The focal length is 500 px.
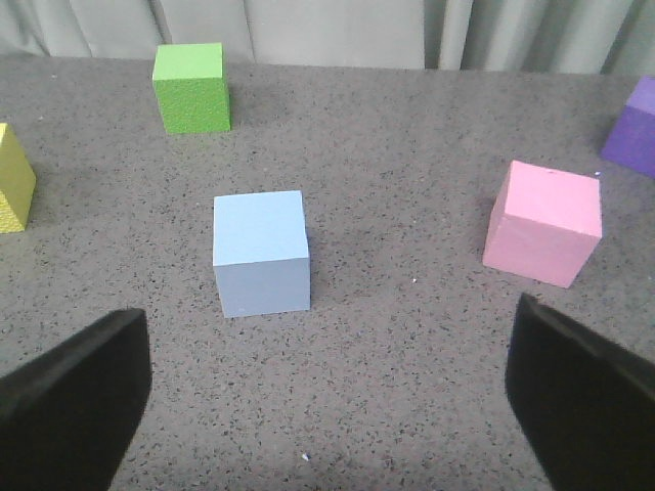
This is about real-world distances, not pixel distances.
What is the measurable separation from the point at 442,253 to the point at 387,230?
0.05 m

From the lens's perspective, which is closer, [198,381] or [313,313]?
[198,381]

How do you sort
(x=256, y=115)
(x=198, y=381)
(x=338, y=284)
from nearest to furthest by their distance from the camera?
(x=198, y=381)
(x=338, y=284)
(x=256, y=115)

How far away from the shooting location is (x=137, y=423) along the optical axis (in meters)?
0.09

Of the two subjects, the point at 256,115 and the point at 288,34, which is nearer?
the point at 256,115

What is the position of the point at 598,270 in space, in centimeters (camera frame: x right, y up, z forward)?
(20.6, -3.7, 38.7)

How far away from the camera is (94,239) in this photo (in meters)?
0.40

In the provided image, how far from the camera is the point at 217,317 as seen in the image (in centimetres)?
35.1

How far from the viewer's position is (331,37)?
0.56 meters

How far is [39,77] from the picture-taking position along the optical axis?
548mm

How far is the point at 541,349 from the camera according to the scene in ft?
0.29

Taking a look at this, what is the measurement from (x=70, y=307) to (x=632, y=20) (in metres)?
0.65

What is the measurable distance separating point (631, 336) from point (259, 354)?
255mm

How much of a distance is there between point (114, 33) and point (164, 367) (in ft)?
1.31

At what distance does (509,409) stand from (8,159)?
1.310ft

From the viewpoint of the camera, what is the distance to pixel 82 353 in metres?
0.07

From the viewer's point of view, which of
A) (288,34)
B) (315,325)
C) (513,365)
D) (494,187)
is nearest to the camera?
(513,365)

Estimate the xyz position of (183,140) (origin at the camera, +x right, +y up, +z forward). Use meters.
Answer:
(-0.138, 0.078, 0.480)

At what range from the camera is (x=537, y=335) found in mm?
89

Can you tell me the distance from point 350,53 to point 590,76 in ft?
0.90

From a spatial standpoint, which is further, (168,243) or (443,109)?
(443,109)

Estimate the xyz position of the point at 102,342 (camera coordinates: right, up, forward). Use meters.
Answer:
(-0.035, -0.019, 0.079)

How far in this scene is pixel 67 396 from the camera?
70mm
